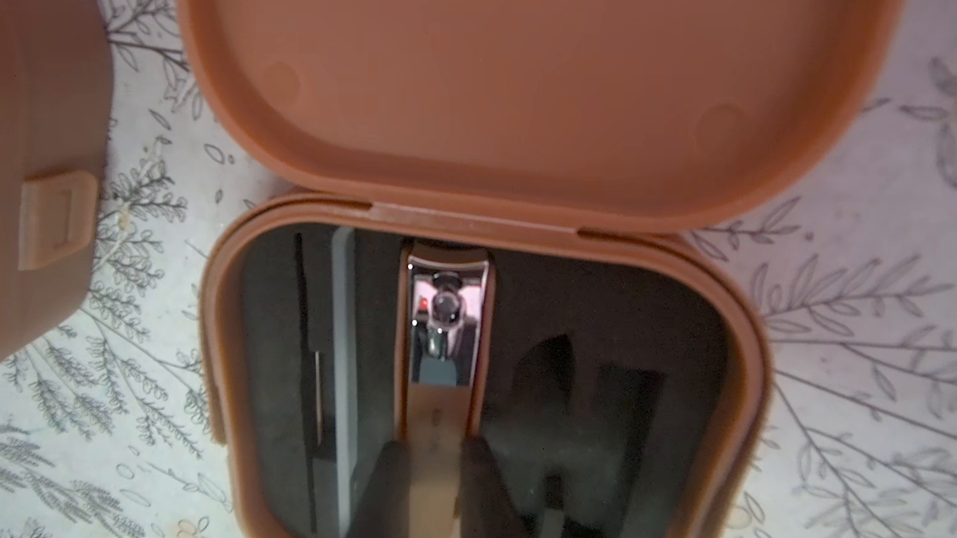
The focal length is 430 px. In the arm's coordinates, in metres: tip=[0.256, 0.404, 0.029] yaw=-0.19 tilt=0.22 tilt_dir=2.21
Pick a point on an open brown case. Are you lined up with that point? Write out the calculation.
Open brown case: at (747, 353)
Where the gripper would land: (436, 464)
Error right in the picture ≈ 0.053 m
Error up in the picture ≈ 0.037 m
Picture right, in the arm's axes = (cos(yaw), sin(yaw)) = (cos(-0.19), sin(-0.19)) = (0.982, -0.189)
Picture up, in the arm's axes = (-sin(yaw), cos(yaw)) = (0.189, 0.982)
Move = error right × picture right + error up × picture up = 0.053 × (0.982, -0.189) + 0.037 × (0.189, 0.982) = (0.059, 0.026) m
Target = tip + move = (0.256, 0.404) + (0.059, 0.026) = (0.315, 0.430) m
Length of the move = √(0.059² + 0.026²) = 0.064 m
Lined up (within 0.02 m)? 0.064 ≥ 0.02, so no
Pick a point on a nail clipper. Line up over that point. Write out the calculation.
Nail clipper: at (443, 353)
Where the gripper would land: (436, 464)
Error right in the picture ≈ 0.001 m
Error up in the picture ≈ 0.029 m
Picture right, in the arm's axes = (cos(yaw), sin(yaw)) = (cos(-0.19), sin(-0.19)) = (0.982, -0.189)
Picture up, in the arm's axes = (-sin(yaw), cos(yaw)) = (0.189, 0.982)
Move = error right × picture right + error up × picture up = 0.001 × (0.982, -0.189) + 0.029 × (0.189, 0.982) = (0.006, 0.028) m
Target = tip + move = (0.256, 0.404) + (0.006, 0.028) = (0.262, 0.432) m
Length of the move = √(0.006² + 0.028²) = 0.029 m
Lined up already (within 0.02 m)? 0.029 ≥ 0.02, so no
